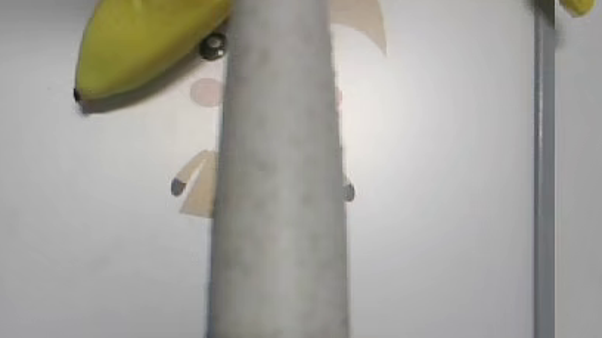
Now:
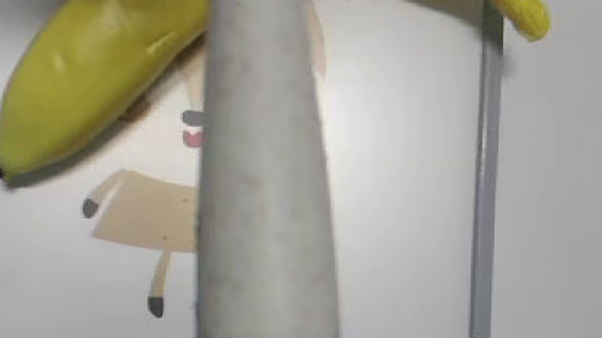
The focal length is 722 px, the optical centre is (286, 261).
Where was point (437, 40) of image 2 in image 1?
[491, 12]
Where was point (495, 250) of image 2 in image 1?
[554, 208]
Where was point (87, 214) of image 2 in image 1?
[175, 192]
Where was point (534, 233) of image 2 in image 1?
[593, 190]
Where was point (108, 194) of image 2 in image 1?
[192, 174]
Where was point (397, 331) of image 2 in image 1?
[464, 288]
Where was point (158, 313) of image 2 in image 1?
hidden
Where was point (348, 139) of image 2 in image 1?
[410, 110]
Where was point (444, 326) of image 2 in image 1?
[509, 282]
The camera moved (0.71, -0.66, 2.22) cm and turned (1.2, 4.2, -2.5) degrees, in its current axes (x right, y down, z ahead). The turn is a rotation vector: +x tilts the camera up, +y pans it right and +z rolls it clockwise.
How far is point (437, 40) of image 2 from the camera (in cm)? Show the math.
Match in image 1: (491, 12)
Lens distortion: small
Corrected for the turn = (491, 12) rotated by (-1.2, -4.2, 2.5) degrees = (444, 41)
Parallax in x = 444 − 437 = 7 px, too small to triangulate
Depth ≈ 26.2 cm
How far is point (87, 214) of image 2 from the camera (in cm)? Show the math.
Match in image 1: (175, 192)
Lens distortion: small
Corrected for the turn = (175, 192) rotated by (-1.2, -4.2, 2.5) degrees = (123, 200)
Parallax in x = 123 − 87 = 36 px
Pixels from centre = 123 − 286 = -163 px
Depth = (focal length × move right − pixels from centre × move ahead) / parallax = (722 × 0.71 − (-163) × 2.22) / 36 = (512.62 − (-361.86)) / 36 = 874.48 / 36 = 24.3 cm
